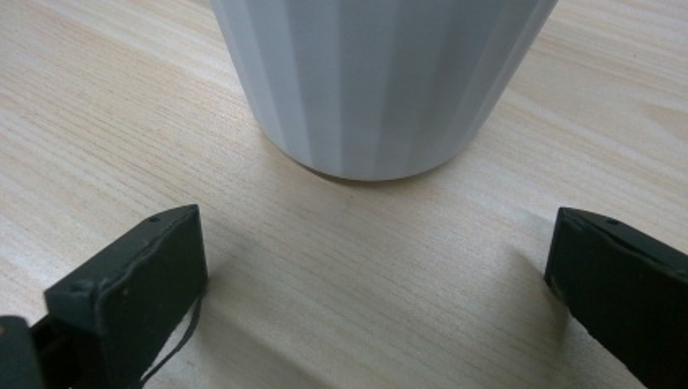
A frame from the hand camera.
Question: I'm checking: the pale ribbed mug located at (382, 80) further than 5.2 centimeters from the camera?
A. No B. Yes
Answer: B. Yes

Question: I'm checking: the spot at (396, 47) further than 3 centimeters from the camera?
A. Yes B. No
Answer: A. Yes

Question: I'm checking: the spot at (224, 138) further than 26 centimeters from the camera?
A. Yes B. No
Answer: B. No

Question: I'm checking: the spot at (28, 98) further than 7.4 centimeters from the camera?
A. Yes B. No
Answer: A. Yes

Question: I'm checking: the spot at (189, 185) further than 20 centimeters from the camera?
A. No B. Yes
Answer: A. No

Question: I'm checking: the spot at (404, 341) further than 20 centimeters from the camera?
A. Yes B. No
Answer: B. No

